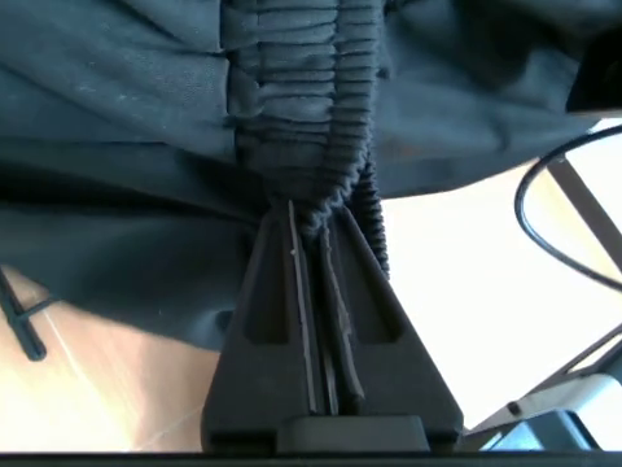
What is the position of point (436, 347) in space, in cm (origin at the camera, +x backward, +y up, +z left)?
(-138.1, -35.8, -39.1)

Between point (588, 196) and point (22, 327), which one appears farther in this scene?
point (588, 196)

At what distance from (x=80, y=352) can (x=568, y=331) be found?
1.56 meters

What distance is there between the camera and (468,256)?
1479 millimetres

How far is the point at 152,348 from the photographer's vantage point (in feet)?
3.87

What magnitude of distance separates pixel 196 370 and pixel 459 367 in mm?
820

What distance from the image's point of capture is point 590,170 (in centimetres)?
155.7

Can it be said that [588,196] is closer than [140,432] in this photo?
No

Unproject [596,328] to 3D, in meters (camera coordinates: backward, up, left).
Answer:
(-1.530, -0.325, -0.969)

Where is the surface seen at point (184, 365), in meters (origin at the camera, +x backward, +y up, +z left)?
(-1.197, -0.379, 0.366)

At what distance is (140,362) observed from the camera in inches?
45.97

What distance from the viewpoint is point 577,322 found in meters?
1.53

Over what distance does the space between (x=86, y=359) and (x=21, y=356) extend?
0.17 metres

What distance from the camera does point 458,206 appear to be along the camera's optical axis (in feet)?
4.95

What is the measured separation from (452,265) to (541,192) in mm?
458

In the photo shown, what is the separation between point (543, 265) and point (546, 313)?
16.4 centimetres

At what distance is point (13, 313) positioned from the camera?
3.561 ft

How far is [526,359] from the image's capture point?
1.45m

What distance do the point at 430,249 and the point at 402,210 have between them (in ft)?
0.52

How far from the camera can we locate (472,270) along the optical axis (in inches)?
57.95

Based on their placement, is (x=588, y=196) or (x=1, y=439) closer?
(x=1, y=439)
